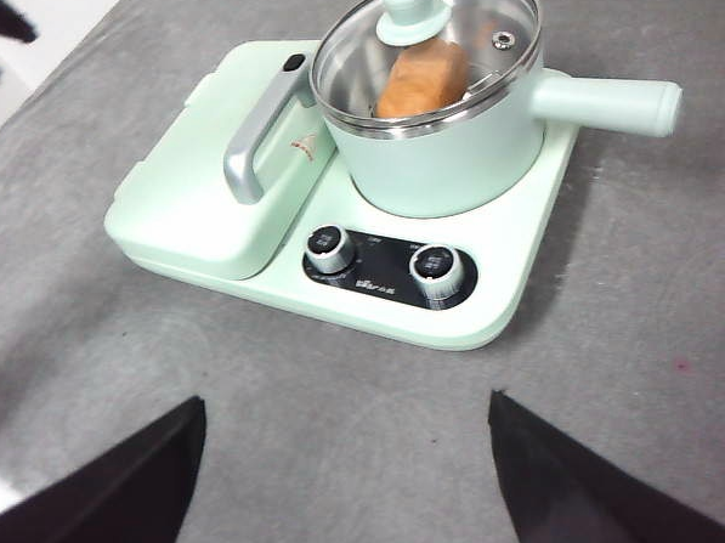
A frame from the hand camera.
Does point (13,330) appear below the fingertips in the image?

no

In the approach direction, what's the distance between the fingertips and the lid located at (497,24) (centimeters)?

29.1 centimeters

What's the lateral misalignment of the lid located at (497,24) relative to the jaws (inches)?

right: 3.9 inches

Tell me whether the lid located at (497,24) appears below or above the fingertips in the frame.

above

